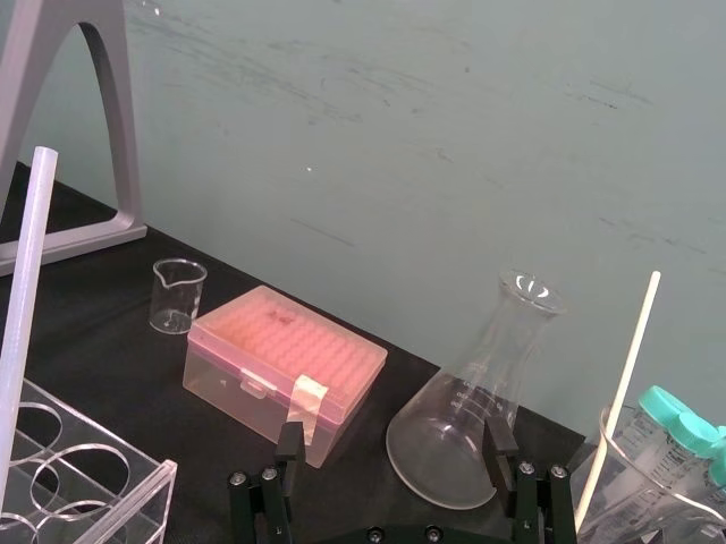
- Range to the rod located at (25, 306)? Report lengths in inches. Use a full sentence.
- Looking through the camera, the rod located at (25, 306) is about 5.8 inches away.
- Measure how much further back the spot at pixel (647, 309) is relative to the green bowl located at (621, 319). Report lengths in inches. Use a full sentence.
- I don't see any green bowl in this image.
